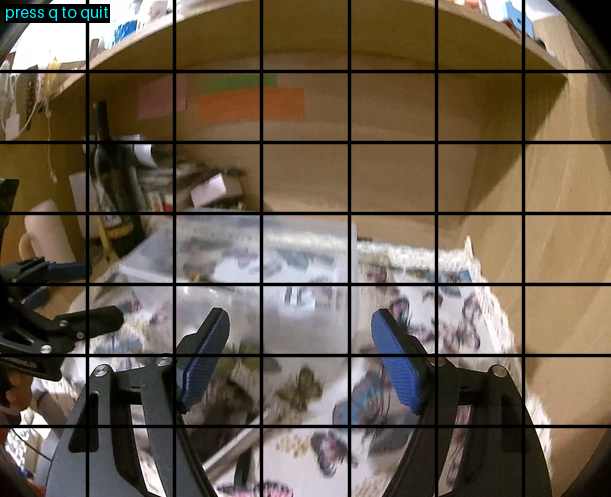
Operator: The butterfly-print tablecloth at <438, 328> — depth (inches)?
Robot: 9.7
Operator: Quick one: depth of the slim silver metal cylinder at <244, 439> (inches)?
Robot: 5.7
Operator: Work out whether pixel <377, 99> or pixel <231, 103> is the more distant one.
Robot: pixel <231, 103>
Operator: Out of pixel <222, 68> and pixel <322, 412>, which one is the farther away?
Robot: pixel <222, 68>
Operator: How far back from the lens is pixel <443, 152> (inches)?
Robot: 12.8
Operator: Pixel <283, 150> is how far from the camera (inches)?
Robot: 15.5
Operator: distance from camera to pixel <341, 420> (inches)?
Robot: 6.6
